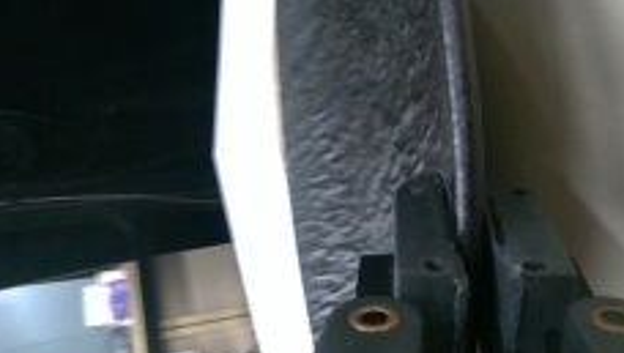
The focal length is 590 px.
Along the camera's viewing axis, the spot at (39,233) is 52.1 in out.
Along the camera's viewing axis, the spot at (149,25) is 51.2 in out.
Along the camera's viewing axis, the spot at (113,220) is 54.4 in out.
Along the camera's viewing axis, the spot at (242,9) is 17.6 in out.
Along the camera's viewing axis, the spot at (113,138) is 54.5 in out.
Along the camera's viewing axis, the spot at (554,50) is 5.0 in out.
